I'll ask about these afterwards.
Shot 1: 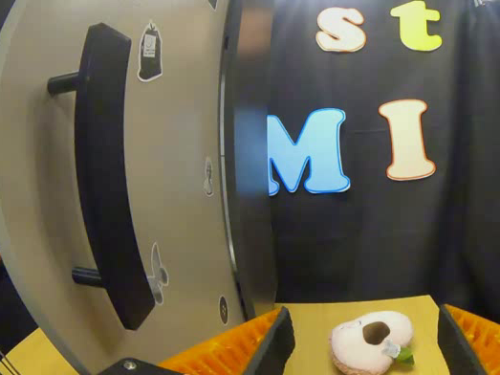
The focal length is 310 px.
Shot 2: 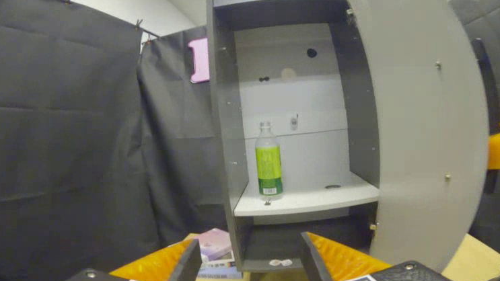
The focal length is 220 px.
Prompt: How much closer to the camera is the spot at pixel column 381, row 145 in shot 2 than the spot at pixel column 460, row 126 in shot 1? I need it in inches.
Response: 14.6 in.

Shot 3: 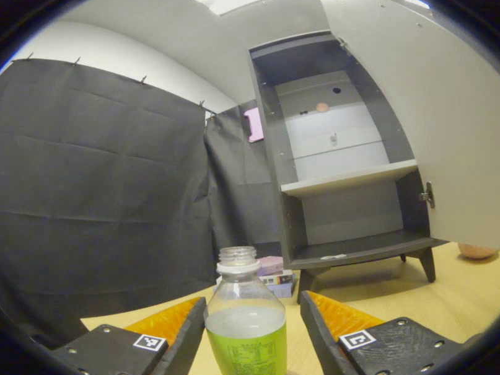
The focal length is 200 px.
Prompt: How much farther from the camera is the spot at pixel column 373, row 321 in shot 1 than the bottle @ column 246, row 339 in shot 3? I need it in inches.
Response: 16.7 in.

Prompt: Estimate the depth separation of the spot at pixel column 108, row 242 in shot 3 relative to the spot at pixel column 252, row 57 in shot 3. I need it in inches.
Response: About 4.1 in.

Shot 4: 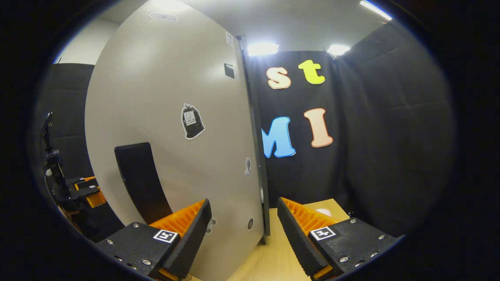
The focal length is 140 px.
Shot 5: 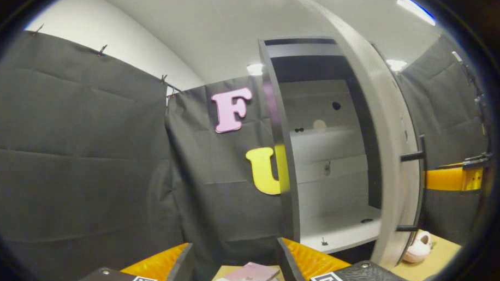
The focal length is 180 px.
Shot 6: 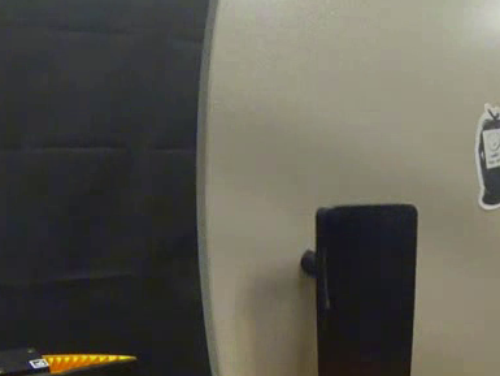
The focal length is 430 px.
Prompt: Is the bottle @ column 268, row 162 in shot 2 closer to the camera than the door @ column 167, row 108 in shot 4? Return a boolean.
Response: False

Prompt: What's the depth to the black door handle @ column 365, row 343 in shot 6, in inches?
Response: About 3.9 in.

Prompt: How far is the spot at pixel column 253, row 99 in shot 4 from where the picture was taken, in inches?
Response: About 14.4 in.

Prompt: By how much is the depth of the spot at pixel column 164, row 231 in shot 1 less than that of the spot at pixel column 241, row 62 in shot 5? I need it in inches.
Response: 89.6 in.

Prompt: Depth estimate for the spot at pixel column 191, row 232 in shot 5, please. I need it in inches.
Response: About 36.5 in.

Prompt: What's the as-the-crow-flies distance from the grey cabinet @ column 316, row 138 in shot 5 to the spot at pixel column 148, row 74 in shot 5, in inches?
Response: About 47.6 in.

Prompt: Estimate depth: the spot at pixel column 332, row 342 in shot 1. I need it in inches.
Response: About 20.7 in.

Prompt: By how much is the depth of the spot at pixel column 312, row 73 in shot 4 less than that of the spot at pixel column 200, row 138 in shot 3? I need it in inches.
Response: 22.2 in.

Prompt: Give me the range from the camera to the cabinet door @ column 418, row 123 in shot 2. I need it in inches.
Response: About 11.1 in.

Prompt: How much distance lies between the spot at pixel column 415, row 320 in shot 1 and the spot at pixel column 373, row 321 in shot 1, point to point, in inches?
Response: About 8.2 in.

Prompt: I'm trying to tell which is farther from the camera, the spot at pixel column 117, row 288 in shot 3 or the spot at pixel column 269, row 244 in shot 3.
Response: The spot at pixel column 269, row 244 in shot 3.

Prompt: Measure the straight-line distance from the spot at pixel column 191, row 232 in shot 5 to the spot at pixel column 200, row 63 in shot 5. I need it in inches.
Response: About 100.3 in.

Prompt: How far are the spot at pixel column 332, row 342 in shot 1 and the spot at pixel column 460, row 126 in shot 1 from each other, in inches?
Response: About 33.0 in.

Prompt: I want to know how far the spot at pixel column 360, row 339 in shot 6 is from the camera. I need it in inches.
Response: About 3.9 in.

